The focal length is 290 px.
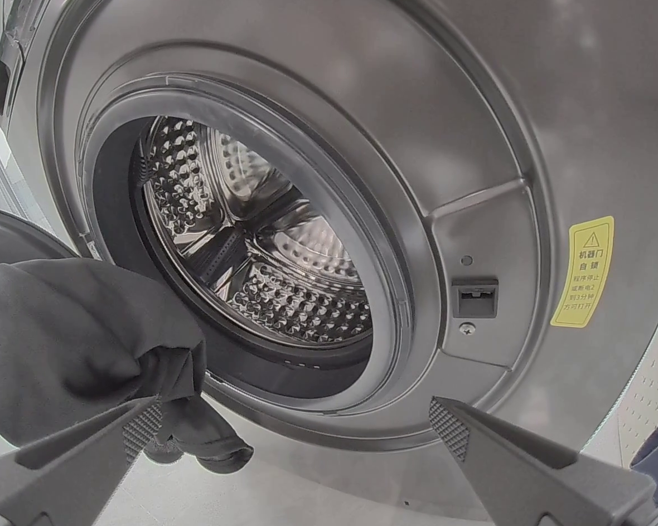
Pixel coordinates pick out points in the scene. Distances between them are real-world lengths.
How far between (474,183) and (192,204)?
516 millimetres

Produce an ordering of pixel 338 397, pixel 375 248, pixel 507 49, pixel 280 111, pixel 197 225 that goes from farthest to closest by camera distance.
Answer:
pixel 197 225
pixel 338 397
pixel 375 248
pixel 280 111
pixel 507 49

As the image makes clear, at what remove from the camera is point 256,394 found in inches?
12.16

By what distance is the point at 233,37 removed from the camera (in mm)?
102

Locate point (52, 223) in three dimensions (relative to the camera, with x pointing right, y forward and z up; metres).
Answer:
(-0.378, 0.288, 0.053)

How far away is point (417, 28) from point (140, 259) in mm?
348

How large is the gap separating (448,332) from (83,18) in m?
0.297

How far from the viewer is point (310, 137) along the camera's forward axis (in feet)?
0.393

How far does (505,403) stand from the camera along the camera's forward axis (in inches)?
6.36

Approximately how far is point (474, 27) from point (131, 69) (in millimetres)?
177

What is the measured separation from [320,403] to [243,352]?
0.461ft

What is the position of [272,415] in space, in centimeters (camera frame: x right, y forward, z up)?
(-6.8, 34.2, -19.7)

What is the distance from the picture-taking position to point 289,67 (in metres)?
0.105

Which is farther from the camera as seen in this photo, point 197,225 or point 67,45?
point 197,225

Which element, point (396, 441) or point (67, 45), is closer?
point (67, 45)

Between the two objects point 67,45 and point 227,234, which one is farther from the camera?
point 227,234

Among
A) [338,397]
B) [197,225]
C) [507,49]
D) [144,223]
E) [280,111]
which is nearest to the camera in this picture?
[507,49]

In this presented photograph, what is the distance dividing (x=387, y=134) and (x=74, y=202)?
33.5 centimetres

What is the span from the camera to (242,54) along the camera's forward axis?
0.107 meters

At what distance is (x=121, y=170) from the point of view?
22.7 cm

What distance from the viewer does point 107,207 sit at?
23.8cm

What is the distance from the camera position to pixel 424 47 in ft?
0.269

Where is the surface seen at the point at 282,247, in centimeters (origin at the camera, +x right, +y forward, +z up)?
(-9.2, 56.8, 3.2)
